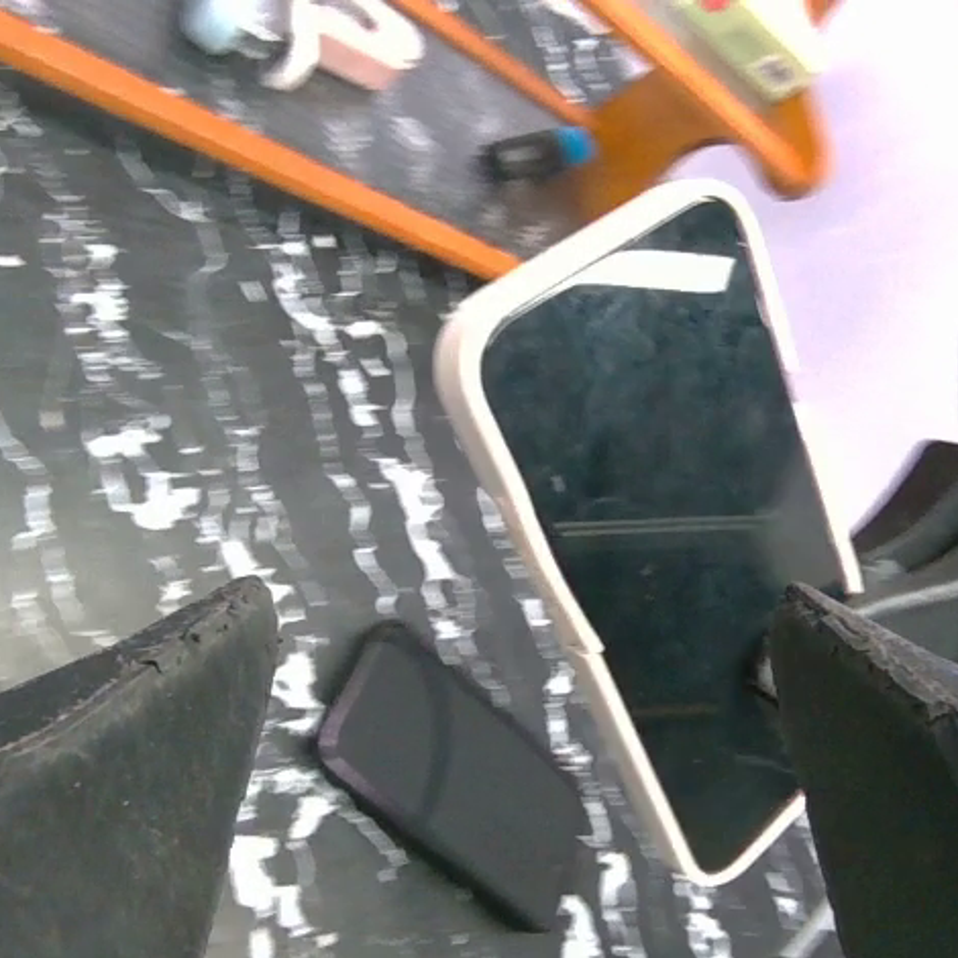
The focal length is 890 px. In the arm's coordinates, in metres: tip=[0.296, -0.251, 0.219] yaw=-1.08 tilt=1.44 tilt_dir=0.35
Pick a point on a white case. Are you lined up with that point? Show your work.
White case: at (522, 286)
Where the gripper would land if lowered vertically: (42, 769)
Error right in the image ~ -0.017 m (measured parallel to the ground, though from here the point appears right of the landing spot)
Error up in the image ~ 0.048 m
Image right, in the arm's axes = (cos(yaw), sin(yaw)) = (cos(-1.08), sin(-1.08)) = (0.471, -0.882)
Image up, in the arm's axes = (-sin(yaw), cos(yaw)) = (0.882, 0.471)
Move = error right * image right + error up * image up = -0.017 * (0.471, -0.882) + 0.048 * (0.882, 0.471) = (0.034, 0.038) m
New position = tip + move = (0.296, -0.251) + (0.034, 0.038) = (0.330, -0.213) m
Length of the move = sqrt(0.034**2 + 0.038**2) = 0.051 m
Lined up (within 0.02 m)? 0.051 >= 0.02, so no
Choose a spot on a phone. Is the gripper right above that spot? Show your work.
Phone: at (630, 418)
Where the gripper would land if lowered vertically: (42, 769)
Error right in the image ~ 0.014 m
Error up in the image ~ 0.038 m
Image right, in the arm's axes = (cos(yaw), sin(yaw)) = (cos(-1.08), sin(-1.08)) = (0.471, -0.882)
Image up, in the arm's axes = (-sin(yaw), cos(yaw)) = (0.882, 0.471)
Move = error right * image right + error up * image up = 0.014 * (0.471, -0.882) + 0.038 * (0.882, 0.471) = (0.040, 0.006) m
New position = tip + move = (0.296, -0.251) + (0.040, 0.006) = (0.336, -0.245) m
Length of the move = sqrt(0.040**2 + 0.006**2) = 0.040 m
Lined up (within 0.02 m)? 0.040 >= 0.02, so no
